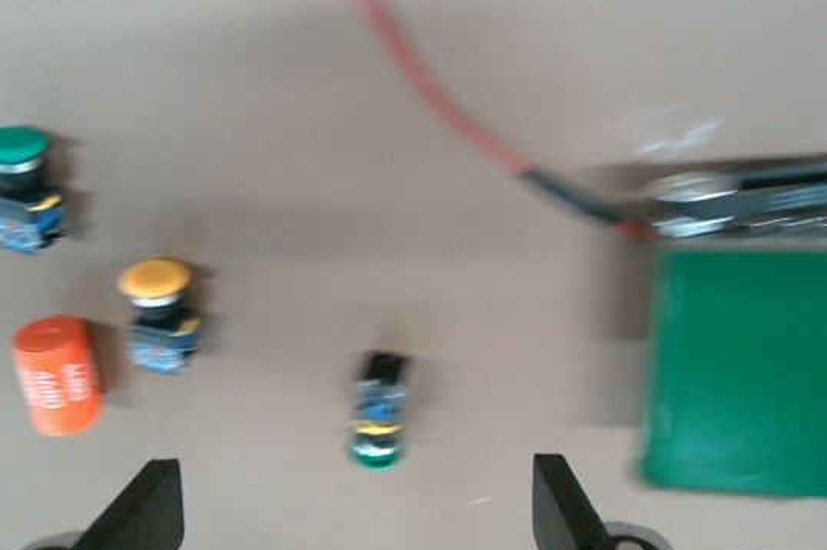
Measured in real life, the narrower of the yellow button at <159, 277> and the orange cylinder is the yellow button.
In this picture, the yellow button at <159, 277> is positioned, with respect to the green-capped button at <16, 145>, to the right.
the way the orange cylinder has to move sideways to be horizontally centred in the shot: right.
